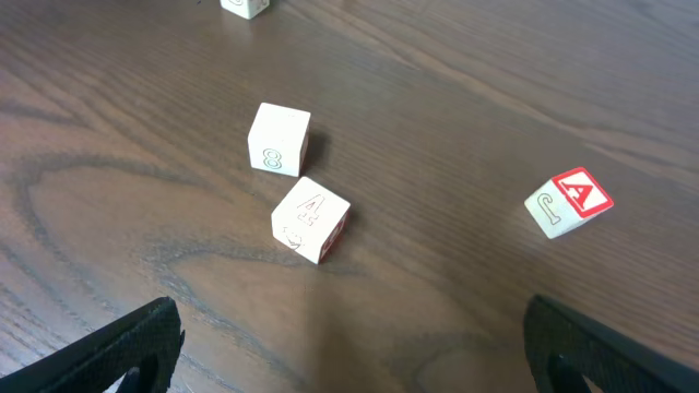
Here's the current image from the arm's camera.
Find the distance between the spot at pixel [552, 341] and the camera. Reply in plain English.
The spot at pixel [552, 341] sits about 0.081 metres away.

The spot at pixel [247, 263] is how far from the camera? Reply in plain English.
Somewhere near 0.191 metres.

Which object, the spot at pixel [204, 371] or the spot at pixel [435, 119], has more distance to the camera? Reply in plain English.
The spot at pixel [435, 119] is more distant.

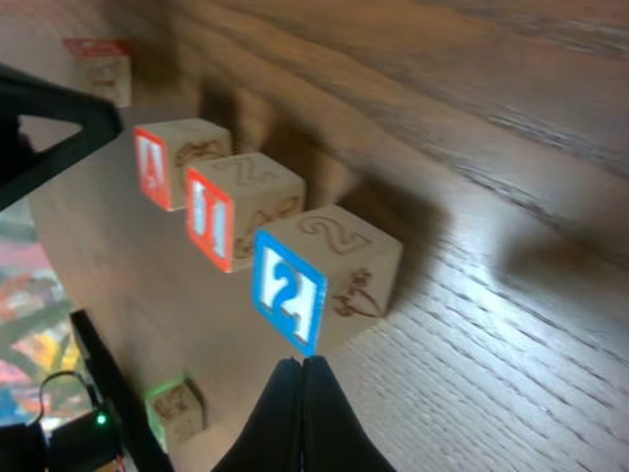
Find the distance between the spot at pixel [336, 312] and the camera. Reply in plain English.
The spot at pixel [336, 312] sits about 0.109 metres away.

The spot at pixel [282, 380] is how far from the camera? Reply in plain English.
Somewhere near 0.081 metres.

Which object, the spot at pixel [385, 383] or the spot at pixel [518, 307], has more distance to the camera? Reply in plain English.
The spot at pixel [385, 383] is more distant.

